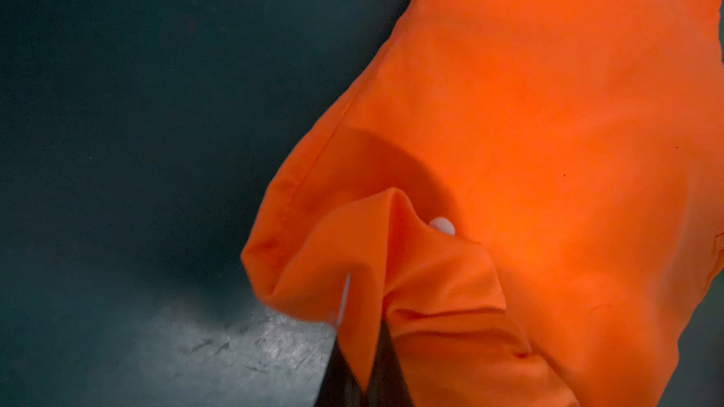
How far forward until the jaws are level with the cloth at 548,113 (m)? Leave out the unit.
0.085
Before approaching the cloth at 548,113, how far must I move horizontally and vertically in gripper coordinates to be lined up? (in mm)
right by 98; up by 51
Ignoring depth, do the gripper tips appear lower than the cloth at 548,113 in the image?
yes
